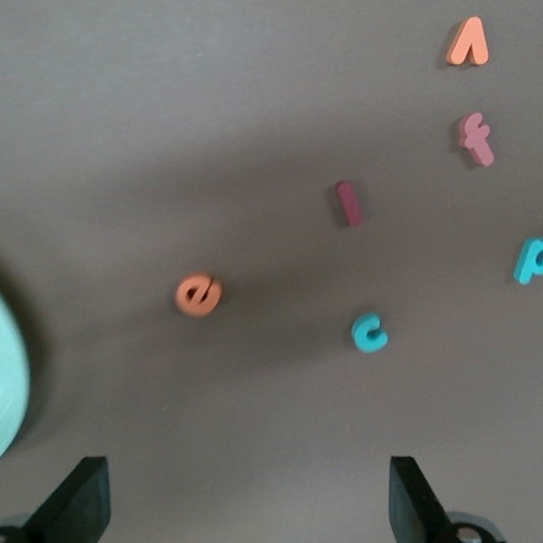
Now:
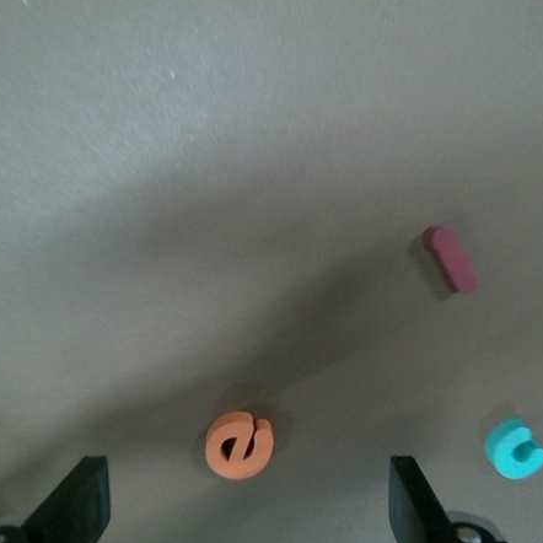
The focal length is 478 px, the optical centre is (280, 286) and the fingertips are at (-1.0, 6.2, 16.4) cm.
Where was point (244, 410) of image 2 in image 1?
[206, 272]
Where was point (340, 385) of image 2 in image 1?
[268, 269]
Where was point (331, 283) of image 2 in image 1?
[273, 205]
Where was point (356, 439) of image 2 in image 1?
[272, 306]
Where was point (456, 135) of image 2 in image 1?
[366, 127]
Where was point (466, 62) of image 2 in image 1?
[379, 84]
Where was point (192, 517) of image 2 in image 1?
[160, 335]
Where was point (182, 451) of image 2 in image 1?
[162, 291]
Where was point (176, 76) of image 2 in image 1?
[201, 56]
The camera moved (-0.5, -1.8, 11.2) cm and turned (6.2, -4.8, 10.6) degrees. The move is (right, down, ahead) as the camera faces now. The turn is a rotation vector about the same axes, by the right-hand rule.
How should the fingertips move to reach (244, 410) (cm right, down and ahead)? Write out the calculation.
Same point in image 1: (206, 272)
Lens distortion: small
With the camera's turn undone = (206, 272) rotated by (-6.2, 4.8, -10.6) degrees = (250, 334)
Shift in y = 334 - 410 = -76 px
Pixels from centre = 334 - 286 = 48 px
Depth = (focal length * move down - pixels from centre * move ahead) / shift = (478 * (-1.8) - 48 * 11.2) / (-76) = (-860.4 - 537.6) / (-76) = -1398 / (-76) = 18.4 cm
Right of the camera = (x - centre x) * depth / focal length = (244 - 280) * 18.4 / 478 = -1.4 cm
Down from the camera = (y - centre y) * depth / focal length = (410 - 286) * 18.4 / 478 = 4.8 cm
From the fingertips = (right, down, depth) - fingertips = (-1.4, 4.8, 18.4) - (-1.0, 6.2, 16.4) = (-0.4, -1.4, 2.0) cm
If I closed now, would that point be between the fingertips? no
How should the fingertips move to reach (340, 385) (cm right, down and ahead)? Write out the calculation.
Same point in image 1: (268, 269)
Lens distortion: small
With the camera's turn undone = (268, 269) rotated by (-6.2, 4.8, -10.6) degrees = (310, 319)
Shift in y = 319 - 385 = -66 px
Pixels from centre = 319 - 286 = 33 px
Depth = (focal length * move down - pixels from centre * move ahead) / shift = (478 * (-1.8) - 33 * 11.2) / (-66) = (-860.4 - 369.6) / (-66) = -1230 / (-66) = 18.6 cm
Right of the camera = (x - centre x) * depth / focal length = (340 - 280) * 18.6 / 478 = 2.3 cm
Down from the camera = (y - centre y) * depth / focal length = (385 - 286) * 18.6 / 478 = 3.9 cm
From the fingertips = (right, down, depth) - fingertips = (2.3, 3.9, 18.6) - (-1.0, 6.2, 16.4) = (3.3, -2.3, 2.2) cm
If I closed now, would that point be between the fingertips? no
